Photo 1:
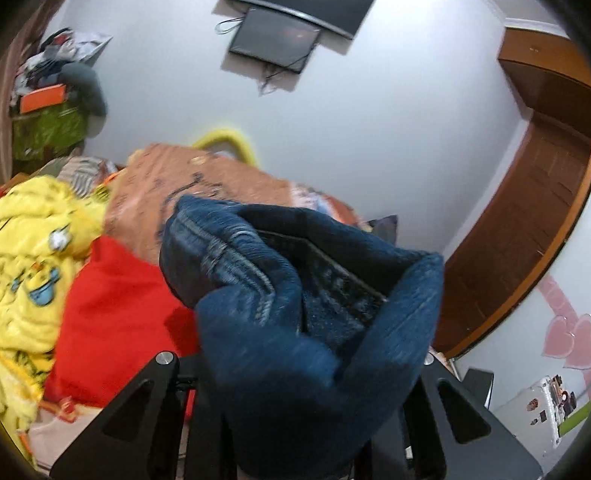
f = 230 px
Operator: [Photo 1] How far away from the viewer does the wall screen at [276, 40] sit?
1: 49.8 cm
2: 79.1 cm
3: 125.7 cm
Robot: 2
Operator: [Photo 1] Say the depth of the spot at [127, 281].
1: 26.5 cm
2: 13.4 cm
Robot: 1
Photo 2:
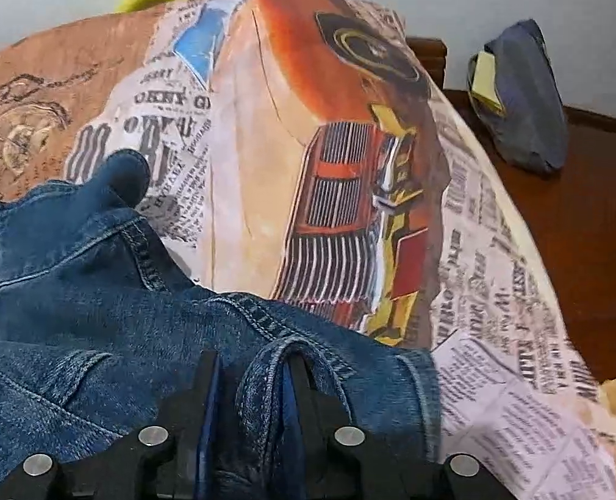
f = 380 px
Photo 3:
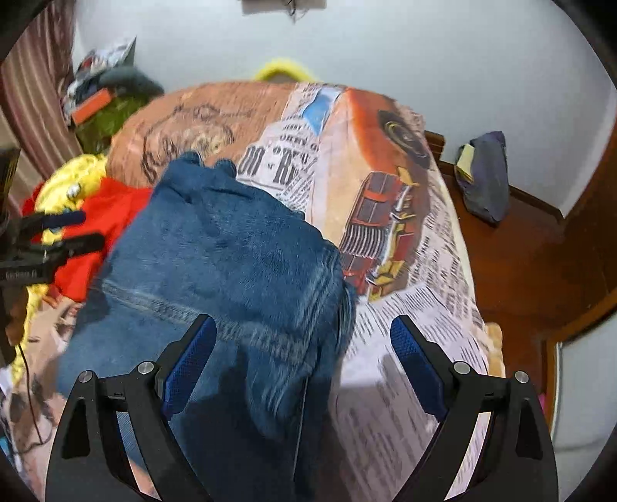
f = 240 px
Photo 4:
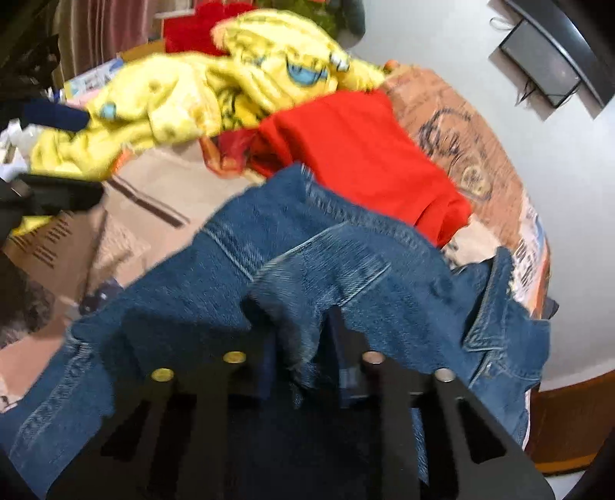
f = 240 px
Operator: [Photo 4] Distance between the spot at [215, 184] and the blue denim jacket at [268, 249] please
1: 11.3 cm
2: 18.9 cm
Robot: 1
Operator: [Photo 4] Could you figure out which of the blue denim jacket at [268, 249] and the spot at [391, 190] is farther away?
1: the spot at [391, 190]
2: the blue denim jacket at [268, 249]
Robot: 1
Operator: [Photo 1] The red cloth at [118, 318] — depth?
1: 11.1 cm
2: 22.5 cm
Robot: 2
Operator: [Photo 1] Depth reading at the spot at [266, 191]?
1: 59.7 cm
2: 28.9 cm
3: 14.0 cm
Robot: 1
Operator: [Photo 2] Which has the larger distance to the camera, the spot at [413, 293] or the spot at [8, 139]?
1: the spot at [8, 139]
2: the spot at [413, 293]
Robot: 1
